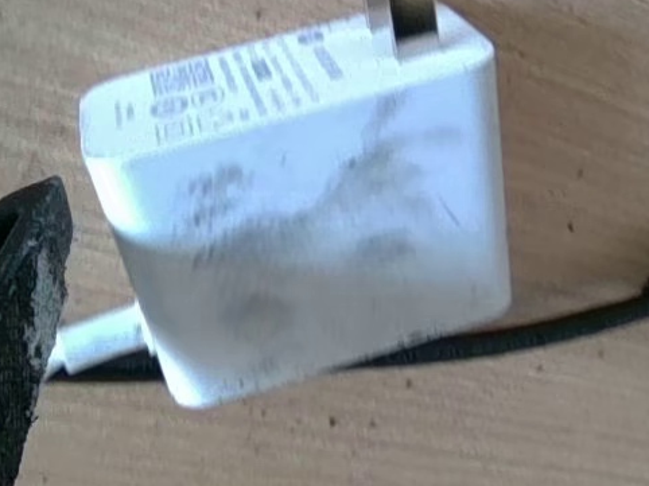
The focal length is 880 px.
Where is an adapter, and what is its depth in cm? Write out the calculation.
Position in the image: (303, 205)
Opposite edges: (109, 221), (497, 104)
Size in the image = √((497 - 109)² + (221 - 104)²) = 405 px
True size ≈ 5.5 cm
Depth = focal length × true size / size in the image = 880 × 5.5 / 405 = 12.0 cm
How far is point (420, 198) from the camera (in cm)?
12.4
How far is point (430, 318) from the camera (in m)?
0.134
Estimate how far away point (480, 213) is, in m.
0.127
